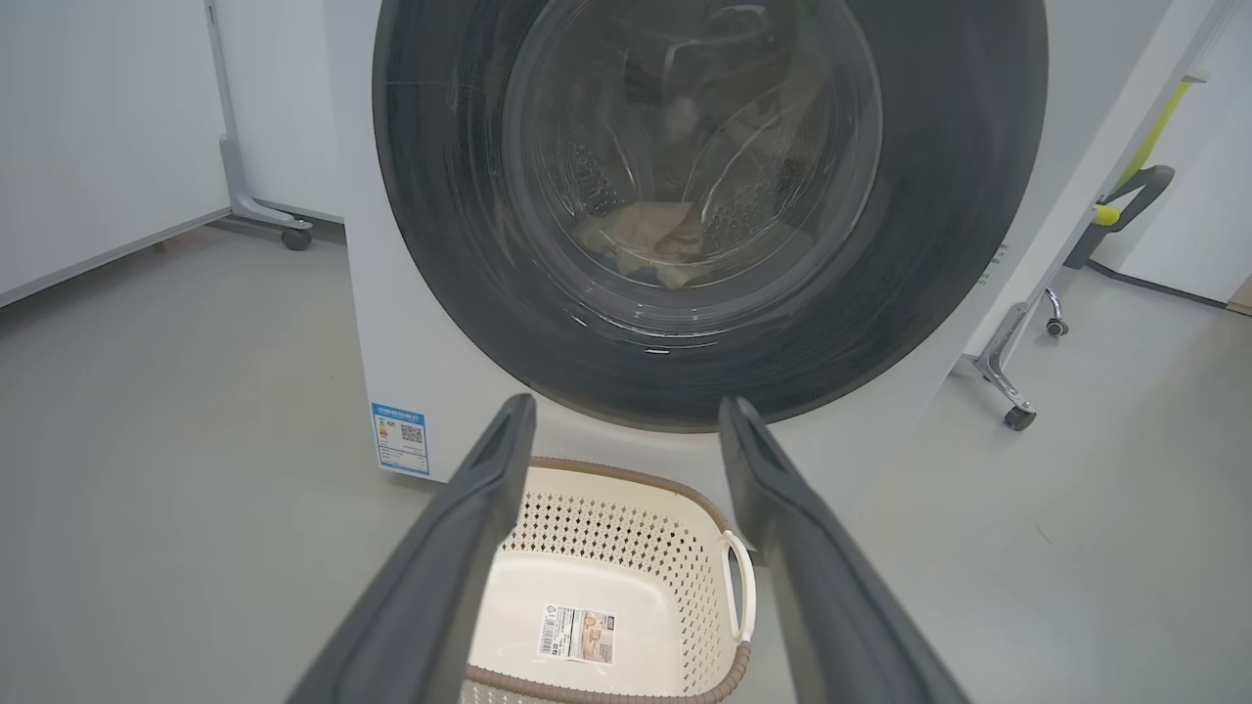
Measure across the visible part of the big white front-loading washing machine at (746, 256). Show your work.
Physical span ≈ 59.0 cm
Edges: (349, 256), (1018, 256)
Span in the image = 1018 − 349 = 669 px
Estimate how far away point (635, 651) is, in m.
0.50
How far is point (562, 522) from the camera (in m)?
0.56
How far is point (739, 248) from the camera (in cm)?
44.4
